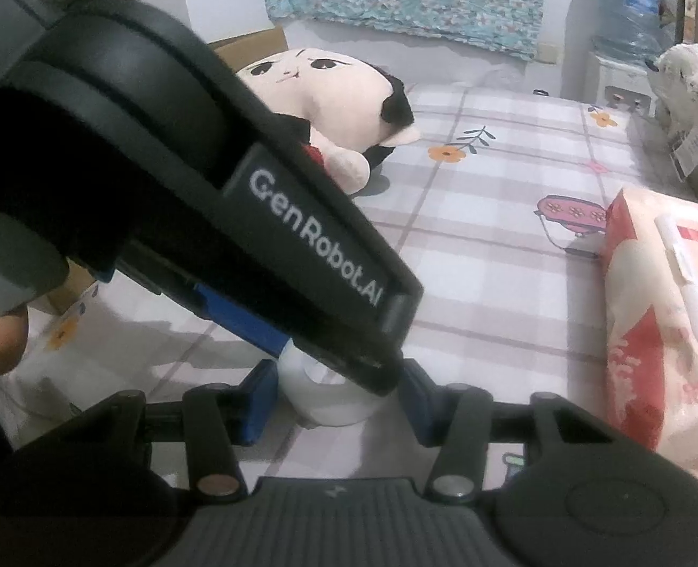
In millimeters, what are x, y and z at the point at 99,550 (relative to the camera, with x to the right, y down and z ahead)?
(-34, 37, 37)

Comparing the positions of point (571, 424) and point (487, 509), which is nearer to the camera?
point (487, 509)

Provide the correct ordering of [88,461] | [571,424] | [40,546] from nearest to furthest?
[40,546] < [88,461] < [571,424]

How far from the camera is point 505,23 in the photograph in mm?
1279

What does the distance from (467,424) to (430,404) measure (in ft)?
0.06

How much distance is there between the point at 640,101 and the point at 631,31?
0.954 feet

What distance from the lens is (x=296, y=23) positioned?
150.6 cm

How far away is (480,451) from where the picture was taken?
68 mm

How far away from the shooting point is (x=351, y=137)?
238 millimetres

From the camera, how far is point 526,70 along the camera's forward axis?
1.40 m

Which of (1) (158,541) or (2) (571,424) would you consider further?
(2) (571,424)

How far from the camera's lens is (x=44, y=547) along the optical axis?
0.03 meters

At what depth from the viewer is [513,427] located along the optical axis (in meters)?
0.09

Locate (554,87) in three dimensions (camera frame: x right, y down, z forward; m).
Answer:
(0.882, -0.834, 1.396)

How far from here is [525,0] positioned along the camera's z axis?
1180mm

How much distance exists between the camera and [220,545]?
0.04 meters

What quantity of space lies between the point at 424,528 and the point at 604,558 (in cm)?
2.7

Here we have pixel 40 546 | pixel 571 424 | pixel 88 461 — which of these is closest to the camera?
pixel 40 546

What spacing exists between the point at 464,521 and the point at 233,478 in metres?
0.04

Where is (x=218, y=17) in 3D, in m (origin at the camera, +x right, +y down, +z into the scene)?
(-0.577, -1.204, 1.450)

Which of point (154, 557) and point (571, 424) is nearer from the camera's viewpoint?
point (154, 557)

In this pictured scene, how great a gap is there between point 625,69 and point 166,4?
68.54 inches

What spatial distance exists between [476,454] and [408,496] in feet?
0.06
